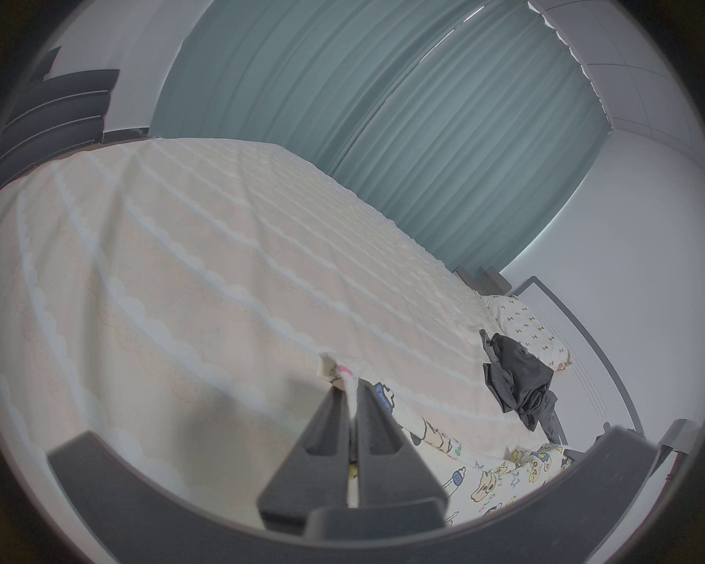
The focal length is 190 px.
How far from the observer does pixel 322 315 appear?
0.223 m

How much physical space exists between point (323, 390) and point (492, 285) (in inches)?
69.47

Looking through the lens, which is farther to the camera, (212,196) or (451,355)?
(451,355)

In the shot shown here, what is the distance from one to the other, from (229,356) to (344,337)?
0.421ft

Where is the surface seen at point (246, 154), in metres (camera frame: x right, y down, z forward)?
(-0.332, -0.403, 0.483)

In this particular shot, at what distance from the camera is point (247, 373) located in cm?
12.6

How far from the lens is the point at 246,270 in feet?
0.640

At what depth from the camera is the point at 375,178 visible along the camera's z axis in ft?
3.792

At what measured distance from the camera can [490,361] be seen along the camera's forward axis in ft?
1.536

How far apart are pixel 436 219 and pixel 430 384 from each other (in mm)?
1314

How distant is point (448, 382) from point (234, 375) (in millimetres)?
315

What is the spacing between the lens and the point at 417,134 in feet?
3.199

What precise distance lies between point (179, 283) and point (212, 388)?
0.098 m

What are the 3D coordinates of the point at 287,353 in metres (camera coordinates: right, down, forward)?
(-0.058, 0.064, 0.161)

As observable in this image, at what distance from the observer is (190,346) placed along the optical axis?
11.1 centimetres

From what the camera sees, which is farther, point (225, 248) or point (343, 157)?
point (343, 157)

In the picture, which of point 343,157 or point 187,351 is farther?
point 343,157

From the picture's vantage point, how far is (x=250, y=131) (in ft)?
3.213

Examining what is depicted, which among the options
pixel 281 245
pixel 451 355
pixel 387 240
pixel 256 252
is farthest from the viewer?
pixel 387 240

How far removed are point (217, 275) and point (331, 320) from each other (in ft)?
0.445

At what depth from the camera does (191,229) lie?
0.181 meters

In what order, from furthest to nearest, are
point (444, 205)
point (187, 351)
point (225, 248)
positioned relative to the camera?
point (444, 205) → point (225, 248) → point (187, 351)

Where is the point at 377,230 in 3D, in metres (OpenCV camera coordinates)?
(0.099, -0.195, 0.703)
